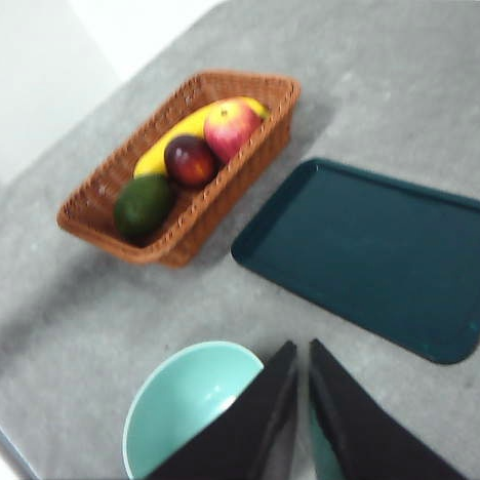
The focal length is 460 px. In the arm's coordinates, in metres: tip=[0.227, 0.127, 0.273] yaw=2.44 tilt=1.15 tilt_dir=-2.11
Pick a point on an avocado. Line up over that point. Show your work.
Avocado: at (145, 206)
Going straight down, the gripper lands: below the image
Error right in the image ≈ -0.241 m
Error up in the image ≈ 0.313 m
Image right, in the arm's axes = (cos(yaw), sin(yaw)) = (cos(2.44), sin(2.44)) = (-0.764, 0.645)
Image up, in the arm's axes = (-sin(yaw), cos(yaw)) = (-0.645, -0.764)
Move = error right × image right + error up × image up = -0.241 × (-0.764, 0.645) + 0.313 × (-0.645, -0.764) = (-0.018, -0.395) m
Goal = tip + move = (0.227, 0.127) + (-0.018, -0.395) = (0.209, -0.268) m
Length of the move = √((-0.018)² + (-0.395)²) = 0.395 m
Lined up before moving (within 0.02 m)? 0.395 ≥ 0.02, so no
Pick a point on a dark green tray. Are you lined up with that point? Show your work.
Dark green tray: at (390, 257)
Going straight down, the gripper lands: below the image
Error right in the image ≈ 0.007 m
Error up in the image ≈ 0.223 m
Image right, in the arm's axes = (cos(yaw), sin(yaw)) = (cos(2.44), sin(2.44)) = (-0.764, 0.645)
Image up, in the arm's axes = (-sin(yaw), cos(yaw)) = (-0.645, -0.764)
Move = error right × image right + error up × image up = 0.007 × (-0.764, 0.645) + 0.223 × (-0.645, -0.764) = (-0.149, -0.166) m
Goal = tip + move = (0.227, 0.127) + (-0.149, -0.166) = (0.078, -0.039) m
Length of the move = √((-0.149)² + (-0.166)²) = 0.223 m
Lined up (within 0.02 m)? 0.223 ≥ 0.02, so no
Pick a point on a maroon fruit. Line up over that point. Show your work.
Maroon fruit: at (189, 159)
Going straight down, the gripper lands: below the image
Error right in the image ≈ -0.193 m
Error up in the image ≈ 0.370 m
Image right, in the arm's axes = (cos(yaw), sin(yaw)) = (cos(2.44), sin(2.44)) = (-0.764, 0.645)
Image up, in the arm's axes = (-sin(yaw), cos(yaw)) = (-0.645, -0.764)
Move = error right × image right + error up × image up = -0.193 × (-0.764, 0.645) + 0.370 × (-0.645, -0.764) = (-0.091, -0.407) m
Goal = tip + move = (0.227, 0.127) + (-0.091, -0.407) = (0.136, -0.280) m
Length of the move = √((-0.091)² + (-0.407)²) = 0.417 m
Lined up before moving (within 0.02 m)? 0.417 ≥ 0.02, so no
